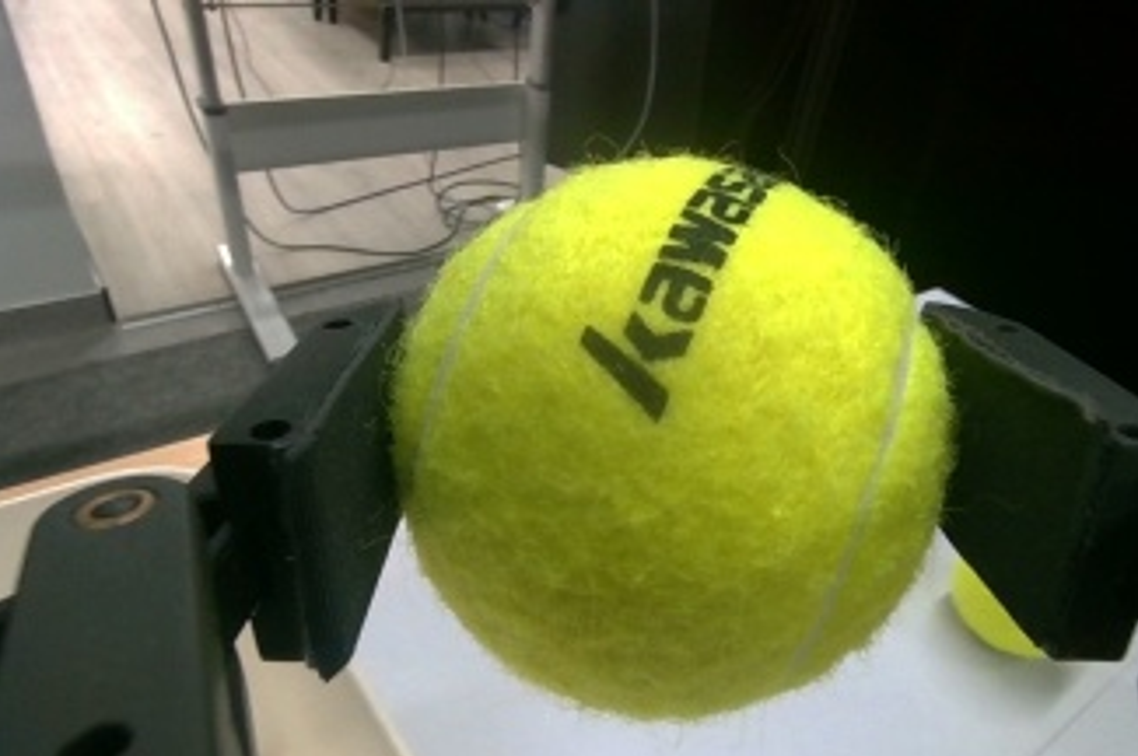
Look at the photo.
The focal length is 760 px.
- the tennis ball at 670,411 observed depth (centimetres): 8
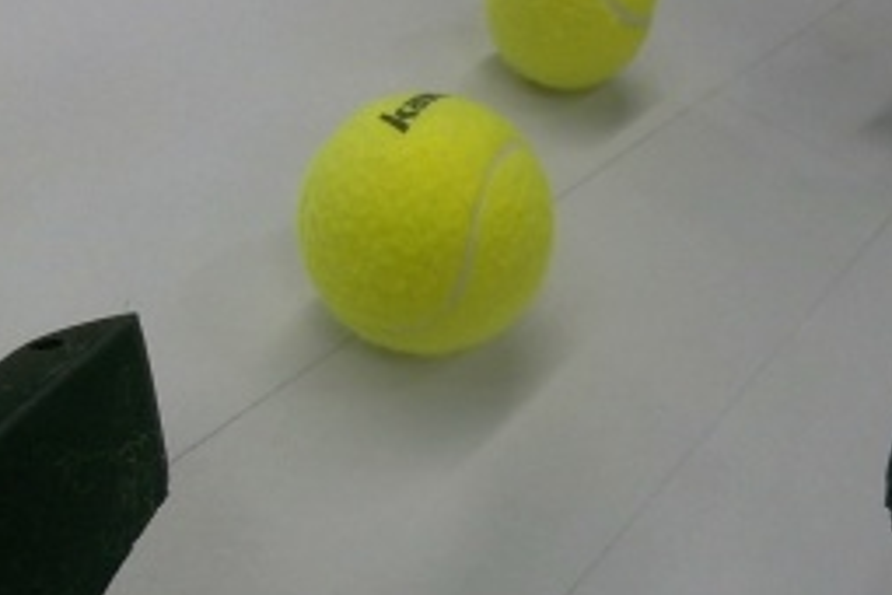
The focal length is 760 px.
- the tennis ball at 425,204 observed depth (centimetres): 17
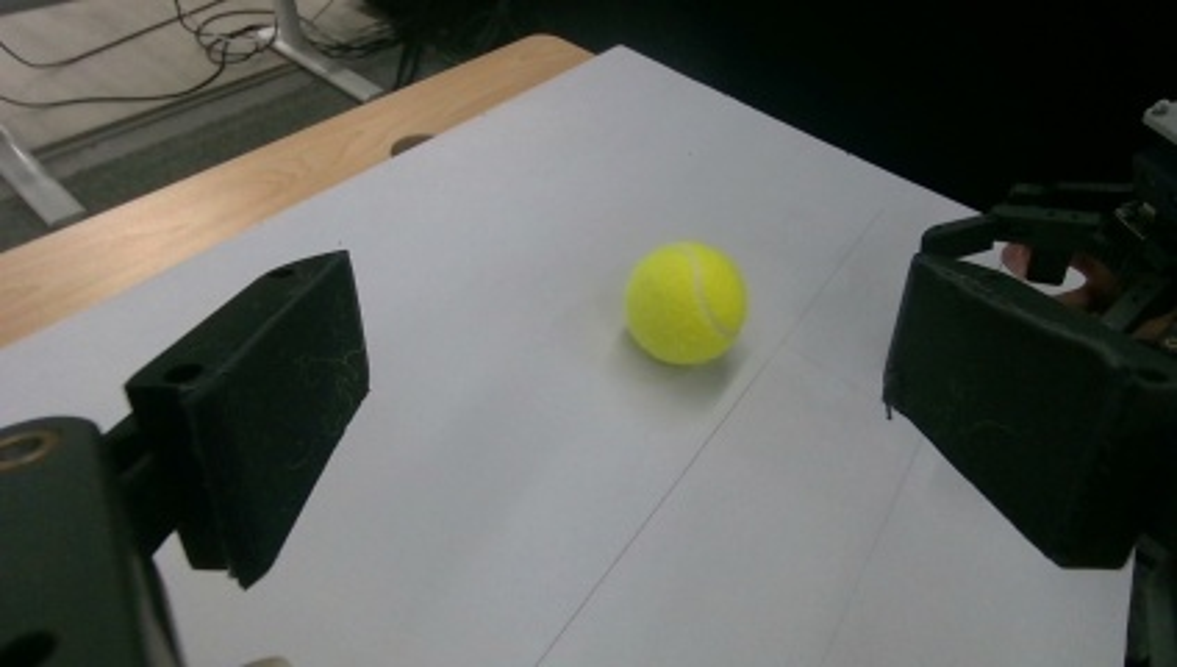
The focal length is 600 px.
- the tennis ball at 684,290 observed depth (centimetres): 30
